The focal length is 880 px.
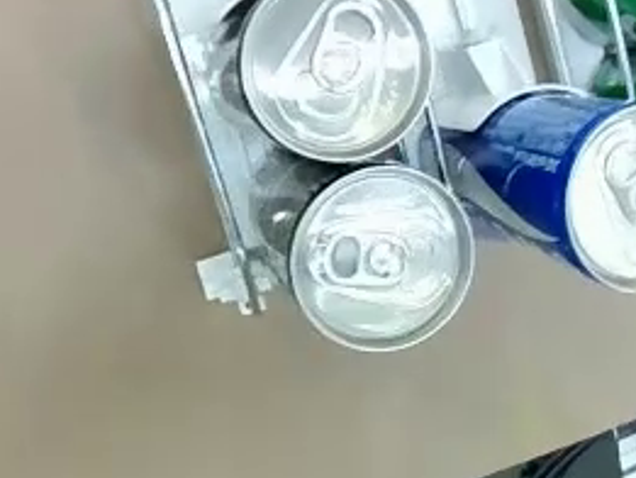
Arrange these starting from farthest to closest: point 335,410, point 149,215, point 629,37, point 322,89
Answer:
point 335,410
point 149,215
point 629,37
point 322,89

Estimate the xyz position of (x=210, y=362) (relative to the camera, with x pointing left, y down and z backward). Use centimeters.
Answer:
(4.6, 5.2, -37.2)

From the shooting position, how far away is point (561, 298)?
0.397 meters

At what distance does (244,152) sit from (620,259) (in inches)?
6.49

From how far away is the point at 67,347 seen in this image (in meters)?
0.359

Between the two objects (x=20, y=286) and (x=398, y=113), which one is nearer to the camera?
(x=398, y=113)

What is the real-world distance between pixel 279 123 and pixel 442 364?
0.634 ft

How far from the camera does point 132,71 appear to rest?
0.345 m

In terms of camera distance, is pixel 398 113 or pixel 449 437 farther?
pixel 449 437

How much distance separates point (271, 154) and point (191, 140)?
0.116 ft

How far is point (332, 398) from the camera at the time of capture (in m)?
0.384

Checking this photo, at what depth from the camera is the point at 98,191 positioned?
35.1 cm

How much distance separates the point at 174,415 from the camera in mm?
373

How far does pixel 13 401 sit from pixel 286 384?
0.120m

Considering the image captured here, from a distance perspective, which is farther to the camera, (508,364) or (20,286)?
(508,364)

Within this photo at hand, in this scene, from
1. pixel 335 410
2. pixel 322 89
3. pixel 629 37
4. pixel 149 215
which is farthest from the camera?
pixel 335 410

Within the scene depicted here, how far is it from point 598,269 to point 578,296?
168mm

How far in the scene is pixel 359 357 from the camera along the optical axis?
1.256 ft

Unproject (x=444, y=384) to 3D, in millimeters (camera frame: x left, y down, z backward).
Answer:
(-58, 65, -393)

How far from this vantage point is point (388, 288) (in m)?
0.243

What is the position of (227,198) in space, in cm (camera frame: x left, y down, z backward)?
(3.6, -1.7, -35.4)

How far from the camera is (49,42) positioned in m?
0.337

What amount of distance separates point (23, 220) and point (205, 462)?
0.437ft
